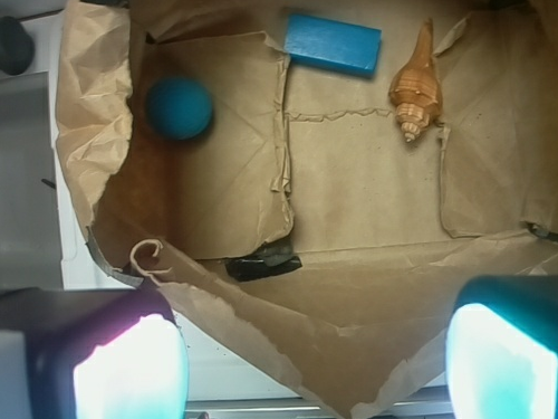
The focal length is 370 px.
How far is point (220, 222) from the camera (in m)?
0.258
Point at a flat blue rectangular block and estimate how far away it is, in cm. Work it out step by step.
Position in the image: (334, 44)
Endpoints: (284, 35), (378, 55)
Apparent size = sqrt((378 - 284)^2 + (55 - 35)^2) = 96 px
Real size: about 6.4 cm
Distance = focal length * real size / apparent size = 370 * 6.4 / 96 = 24.7 cm
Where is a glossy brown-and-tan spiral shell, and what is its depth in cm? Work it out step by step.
Position in the image: (416, 88)
Endpoints: (390, 85), (438, 79)
Apparent size = sqrt((438 - 390)^2 + (85 - 79)^2) = 48 px
Real size: about 3.0 cm
Distance = focal length * real size / apparent size = 370 * 3.0 / 48 = 23.1 cm
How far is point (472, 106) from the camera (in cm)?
25.1
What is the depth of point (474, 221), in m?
0.248
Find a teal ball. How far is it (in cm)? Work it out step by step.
Position in the image: (179, 110)
Endpoints: (146, 108), (212, 108)
Apparent size = 212 - 146 = 66 px
Real size: about 4.1 cm
Distance = focal length * real size / apparent size = 370 * 4.1 / 66 = 23.0 cm
